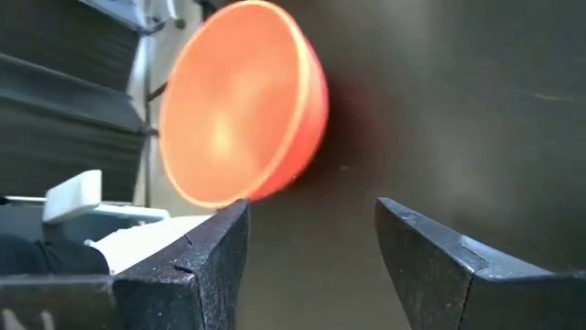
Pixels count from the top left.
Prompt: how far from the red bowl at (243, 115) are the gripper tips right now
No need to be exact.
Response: Something like 189 mm.

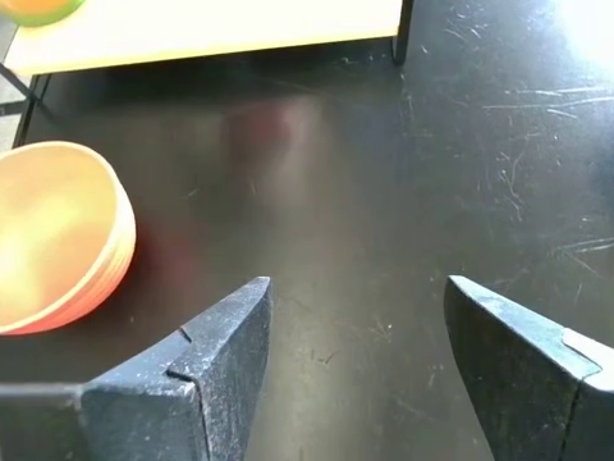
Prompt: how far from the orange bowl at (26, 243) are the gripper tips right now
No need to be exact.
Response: Something like 355 mm.

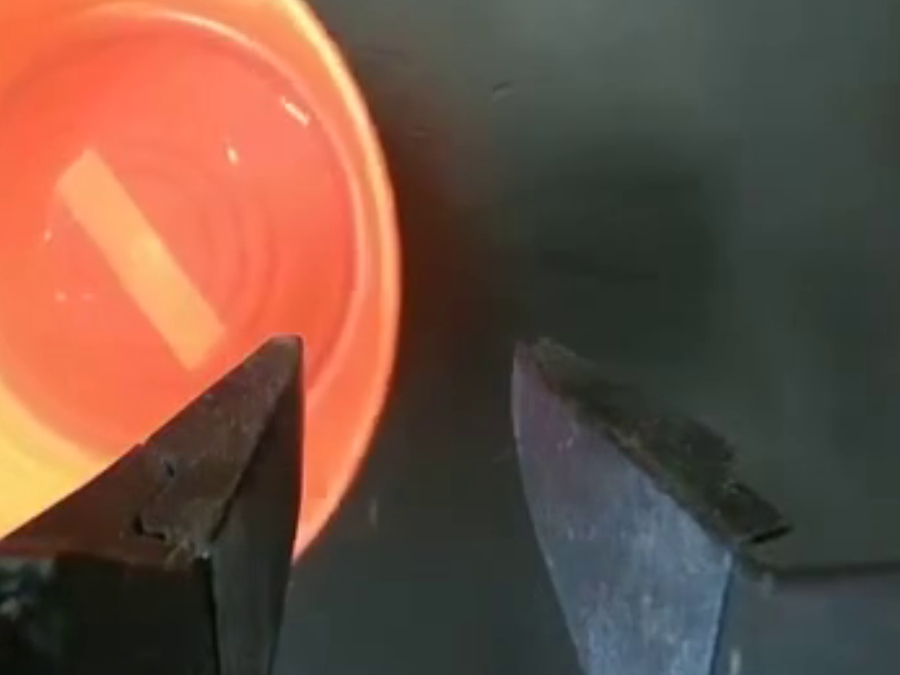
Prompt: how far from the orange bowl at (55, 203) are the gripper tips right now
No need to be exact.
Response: Something like 85 mm.

